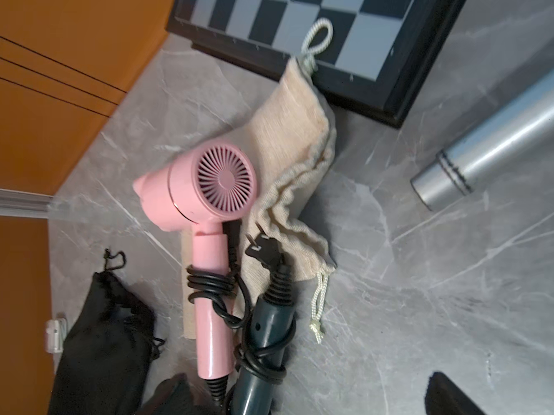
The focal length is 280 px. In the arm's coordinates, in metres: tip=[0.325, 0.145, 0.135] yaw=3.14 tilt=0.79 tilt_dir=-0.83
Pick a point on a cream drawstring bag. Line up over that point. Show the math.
Cream drawstring bag: pixel (288, 138)
Spot straight below the gripper: (409, 319)
Error right in the image ≈ -0.091 m
Error up in the image ≈ 0.136 m
Image right, in the arm's axes = (cos(yaw), sin(yaw)) = (cos(3.14), sin(3.14)) = (-1.000, 0.002)
Image up, in the arm's axes = (-sin(yaw), cos(yaw)) = (-0.002, -1.000)
Move = error right * image right + error up * image up = -0.091 * (-1.000, 0.002) + 0.136 * (-0.002, -1.000) = (0.091, -0.136) m
Target = tip + move = (0.325, 0.145) + (0.091, -0.136) = (0.416, 0.009) m
Distance to move = sqrt(0.091^2 + (-0.136)^2) = 0.164 m
Lined up to begin with (within 0.02 m)? 0.164 >= 0.02, so no
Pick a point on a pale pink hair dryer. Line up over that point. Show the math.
Pale pink hair dryer: pixel (198, 193)
Spot straight below the gripper: (409, 319)
Error right in the image ≈ -0.144 m
Error up in the image ≈ 0.088 m
Image right, in the arm's axes = (cos(yaw), sin(yaw)) = (cos(3.14), sin(3.14)) = (-1.000, 0.002)
Image up, in the arm's axes = (-sin(yaw), cos(yaw)) = (-0.002, -1.000)
Move = error right * image right + error up * image up = -0.144 * (-1.000, 0.002) + 0.088 * (-0.002, -1.000) = (0.144, -0.088) m
Target = tip + move = (0.325, 0.145) + (0.144, -0.088) = (0.469, 0.057) m
Distance to move = sqrt(0.144^2 + (-0.088)^2) = 0.169 m
Lined up to begin with (within 0.02 m)? 0.169 >= 0.02, so no
